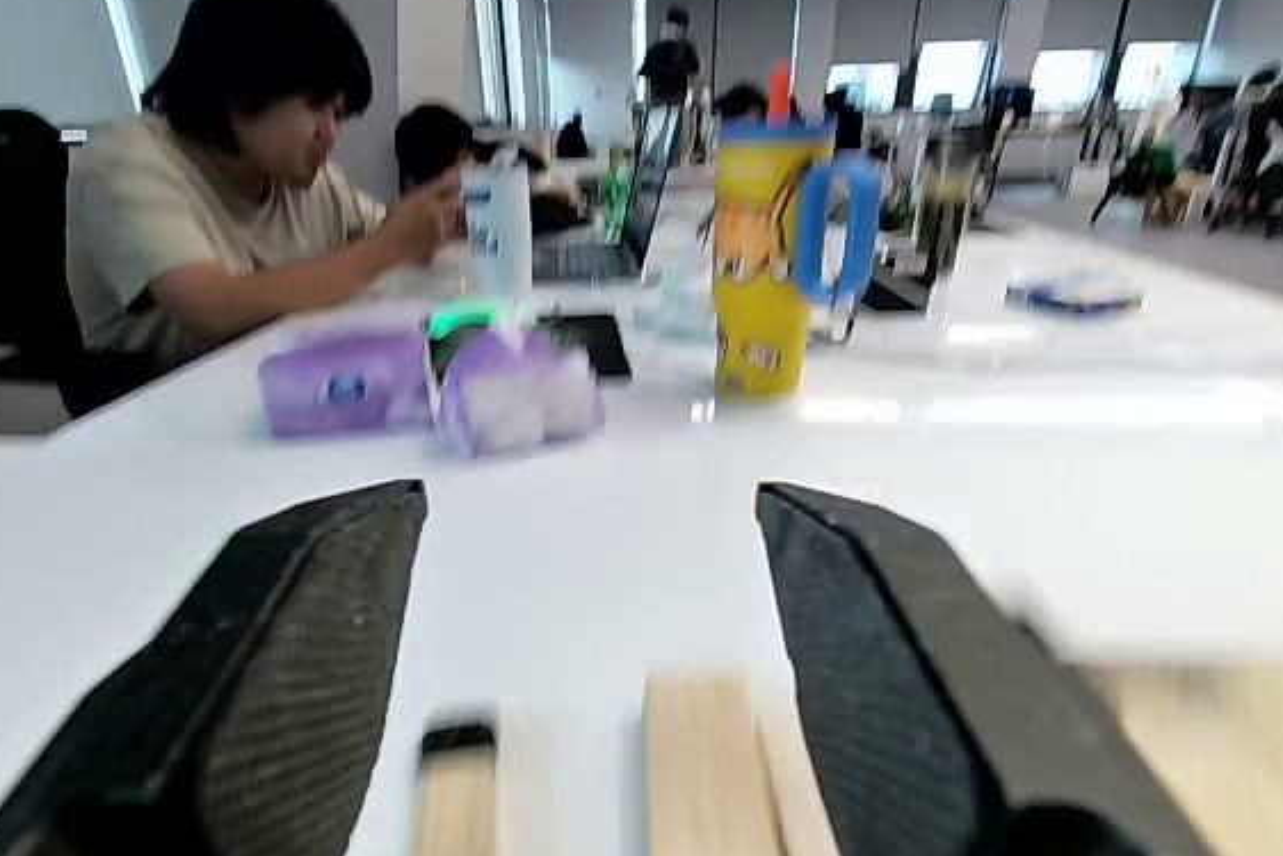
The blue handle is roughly 5.0cm across.
